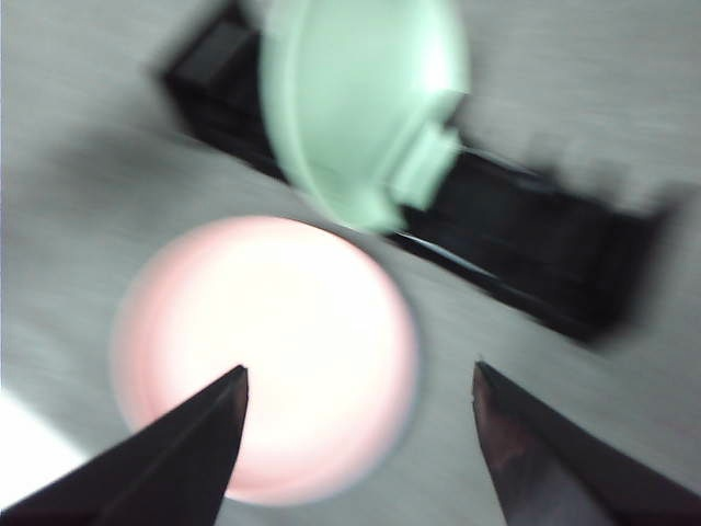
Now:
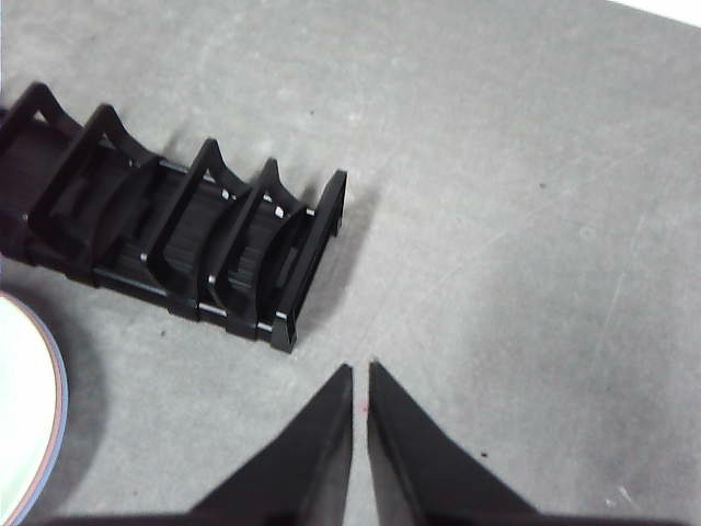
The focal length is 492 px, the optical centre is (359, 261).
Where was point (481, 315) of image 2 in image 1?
out of view
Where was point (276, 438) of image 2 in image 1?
on the gripper
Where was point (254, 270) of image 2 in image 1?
[578, 267]
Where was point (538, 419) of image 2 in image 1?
out of view
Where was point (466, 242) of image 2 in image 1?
out of view
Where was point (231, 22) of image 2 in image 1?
[544, 18]
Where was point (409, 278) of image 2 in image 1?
out of view
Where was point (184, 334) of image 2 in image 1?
[496, 316]
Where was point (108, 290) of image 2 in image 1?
[430, 263]
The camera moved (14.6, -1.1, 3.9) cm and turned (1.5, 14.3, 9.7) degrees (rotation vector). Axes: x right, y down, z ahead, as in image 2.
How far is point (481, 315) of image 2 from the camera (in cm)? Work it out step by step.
Match in image 1: out of view, so can't triangulate
Depth: about 39.9 cm
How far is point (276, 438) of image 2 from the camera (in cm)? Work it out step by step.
Match in image 1: it moves with the camera, so can't triangulate
Depth: about 8.6 cm
